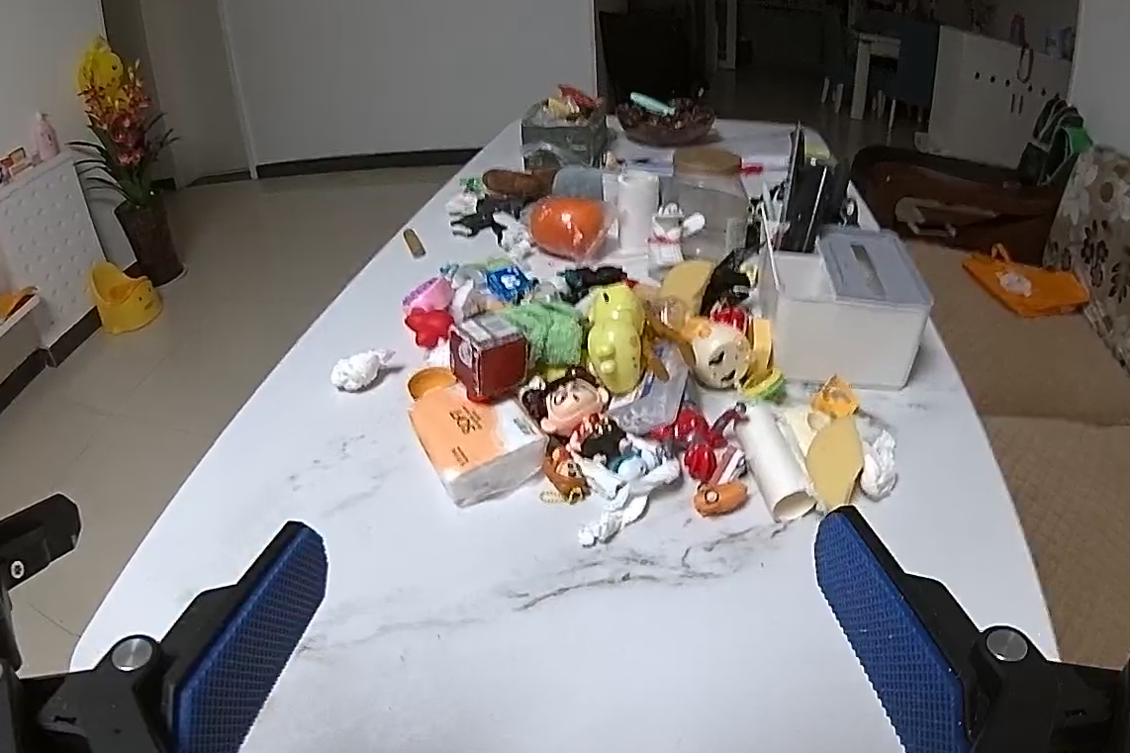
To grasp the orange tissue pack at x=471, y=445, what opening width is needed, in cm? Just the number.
9.3
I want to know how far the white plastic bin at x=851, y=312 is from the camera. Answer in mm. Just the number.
537
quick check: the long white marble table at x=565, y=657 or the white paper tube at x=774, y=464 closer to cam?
long white marble table
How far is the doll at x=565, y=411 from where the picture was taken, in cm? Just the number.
51.8
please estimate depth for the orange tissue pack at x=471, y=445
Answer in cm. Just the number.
49.9
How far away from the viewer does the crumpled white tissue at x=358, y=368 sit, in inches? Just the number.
24.3
